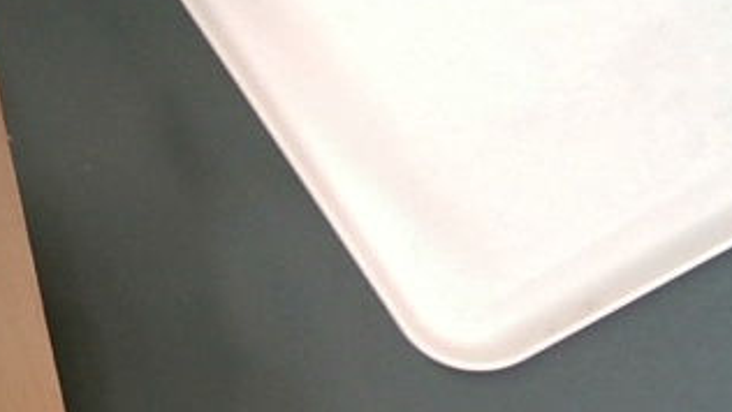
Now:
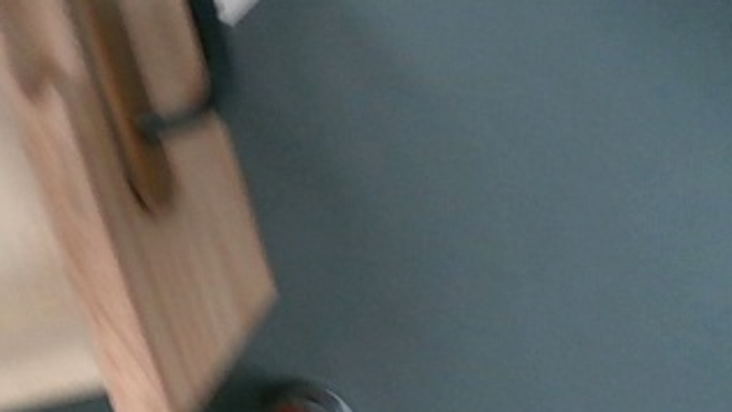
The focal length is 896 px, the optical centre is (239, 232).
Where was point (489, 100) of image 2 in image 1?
out of view
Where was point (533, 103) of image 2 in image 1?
out of view
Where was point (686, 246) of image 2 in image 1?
out of view
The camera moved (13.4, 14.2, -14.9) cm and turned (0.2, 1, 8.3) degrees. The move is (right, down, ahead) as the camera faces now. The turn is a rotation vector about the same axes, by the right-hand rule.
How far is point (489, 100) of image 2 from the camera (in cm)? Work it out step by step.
Match in image 1: out of view, so can't triangulate
Depth ≈ 49.1 cm
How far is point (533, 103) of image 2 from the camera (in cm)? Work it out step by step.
Match in image 1: out of view, so can't triangulate
Depth ≈ 48.5 cm
